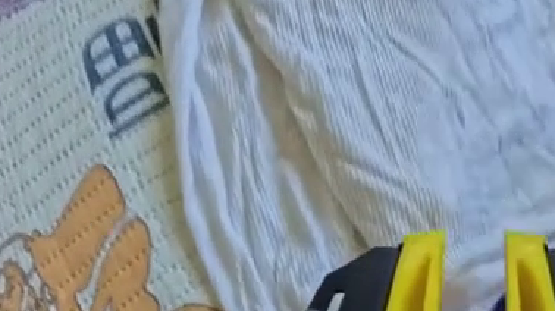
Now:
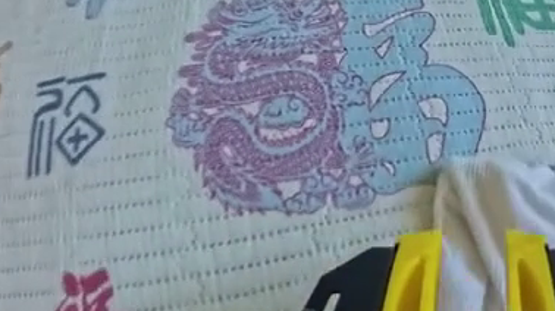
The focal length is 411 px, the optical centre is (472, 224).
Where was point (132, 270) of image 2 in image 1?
out of view
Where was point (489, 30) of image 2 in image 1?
out of view
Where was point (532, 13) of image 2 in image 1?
out of view
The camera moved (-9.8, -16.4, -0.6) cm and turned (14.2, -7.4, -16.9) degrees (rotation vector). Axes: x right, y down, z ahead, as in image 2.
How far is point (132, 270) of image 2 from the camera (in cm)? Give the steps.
Same point in image 1: out of view, so can't triangulate
Depth: about 18.2 cm
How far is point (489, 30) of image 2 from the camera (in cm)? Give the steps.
Same point in image 1: out of view, so can't triangulate
Depth: about 31.3 cm
